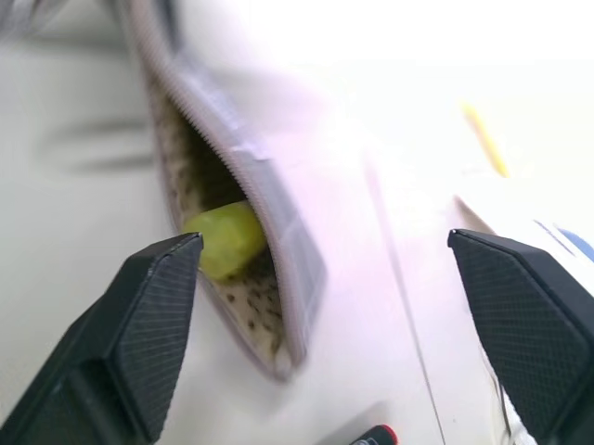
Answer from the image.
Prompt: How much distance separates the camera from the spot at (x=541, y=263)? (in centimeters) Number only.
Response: 7.1

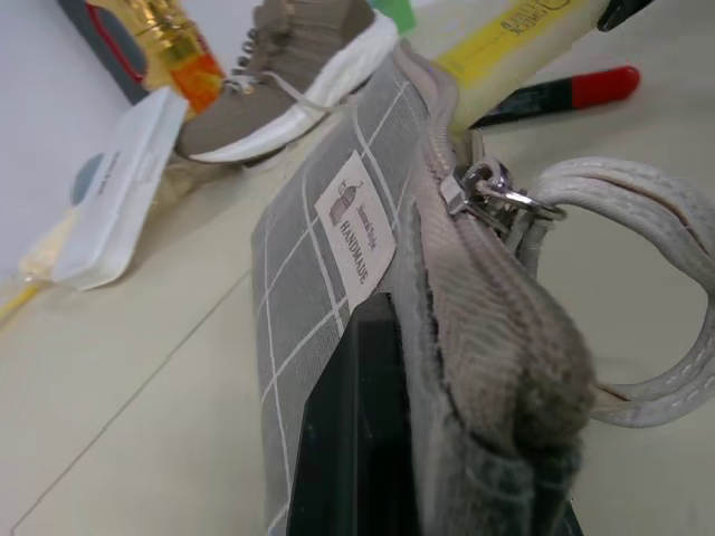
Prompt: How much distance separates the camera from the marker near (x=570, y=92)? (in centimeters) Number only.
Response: 24.4

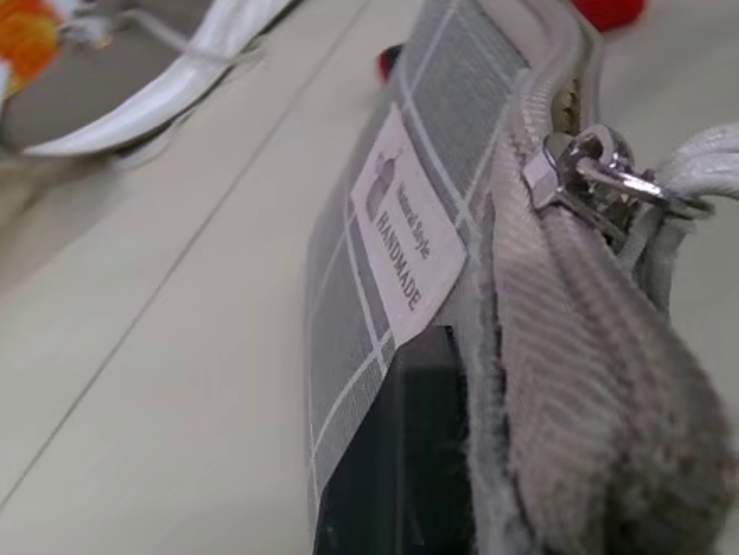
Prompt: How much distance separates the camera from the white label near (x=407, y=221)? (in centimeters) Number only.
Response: 13.4

